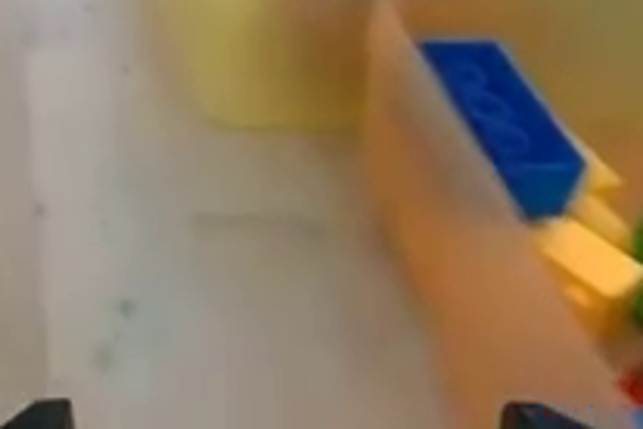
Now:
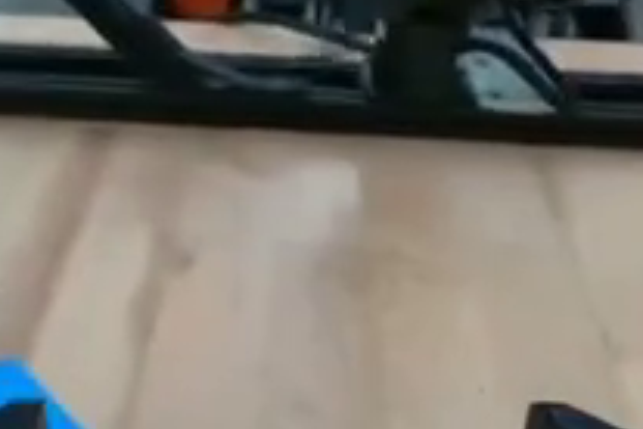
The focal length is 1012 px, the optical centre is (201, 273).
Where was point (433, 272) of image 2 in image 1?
out of view
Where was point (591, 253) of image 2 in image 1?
out of view
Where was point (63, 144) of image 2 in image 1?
out of view
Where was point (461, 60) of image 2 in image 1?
out of view
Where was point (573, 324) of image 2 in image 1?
out of view
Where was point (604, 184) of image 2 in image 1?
out of view
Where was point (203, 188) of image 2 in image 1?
out of view
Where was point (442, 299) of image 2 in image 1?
out of view
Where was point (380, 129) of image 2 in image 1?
out of view
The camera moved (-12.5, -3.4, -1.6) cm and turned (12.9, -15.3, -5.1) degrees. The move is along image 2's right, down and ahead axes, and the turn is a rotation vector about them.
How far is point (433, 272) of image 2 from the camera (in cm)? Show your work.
In image 1: out of view, so can't triangulate
Estimated depth ≈ 46.3 cm
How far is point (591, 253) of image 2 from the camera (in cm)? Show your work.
In image 1: out of view, so can't triangulate
Estimated depth ≈ 47.7 cm
